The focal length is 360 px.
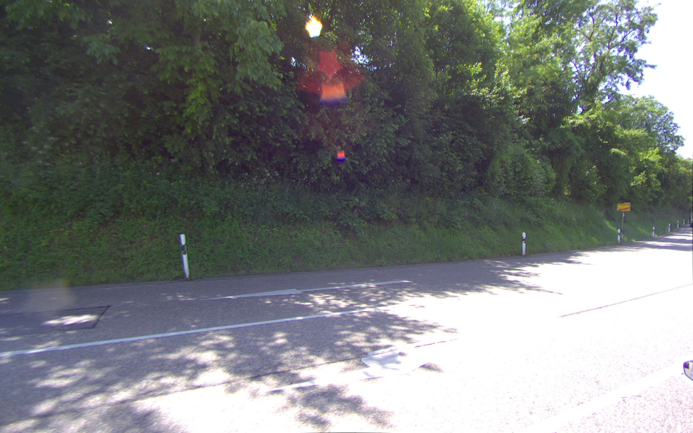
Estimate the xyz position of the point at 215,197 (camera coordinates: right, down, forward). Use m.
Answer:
(-4.23, -0.66, 11.26)

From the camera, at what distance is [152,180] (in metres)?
10.4

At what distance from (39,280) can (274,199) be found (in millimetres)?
6569

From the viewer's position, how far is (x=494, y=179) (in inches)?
841

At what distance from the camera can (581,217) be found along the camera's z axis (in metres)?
27.4

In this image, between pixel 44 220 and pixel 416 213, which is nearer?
pixel 44 220

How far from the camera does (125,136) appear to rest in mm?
12319

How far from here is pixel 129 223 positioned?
32.1 ft

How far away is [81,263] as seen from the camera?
8.47 metres

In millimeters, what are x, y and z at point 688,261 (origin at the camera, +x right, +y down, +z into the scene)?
(12690, 1526, 13303)

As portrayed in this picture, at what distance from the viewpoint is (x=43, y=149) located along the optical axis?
33.8ft

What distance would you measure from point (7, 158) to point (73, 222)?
231 centimetres

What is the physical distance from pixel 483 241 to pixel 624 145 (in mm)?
27076

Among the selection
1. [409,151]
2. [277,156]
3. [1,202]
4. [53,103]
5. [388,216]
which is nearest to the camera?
[1,202]

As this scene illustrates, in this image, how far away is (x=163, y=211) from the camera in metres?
10.6

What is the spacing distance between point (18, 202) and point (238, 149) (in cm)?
588

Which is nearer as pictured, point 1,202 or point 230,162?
point 1,202

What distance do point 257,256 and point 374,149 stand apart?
21.9 ft

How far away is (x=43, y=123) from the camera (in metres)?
10.3

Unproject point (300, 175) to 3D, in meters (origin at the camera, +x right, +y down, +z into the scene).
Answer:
(-2.01, -1.73, 14.81)

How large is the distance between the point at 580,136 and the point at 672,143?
44362 millimetres

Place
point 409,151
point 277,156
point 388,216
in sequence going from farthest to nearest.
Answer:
point 409,151 → point 388,216 → point 277,156

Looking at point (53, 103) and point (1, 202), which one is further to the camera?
point (53, 103)
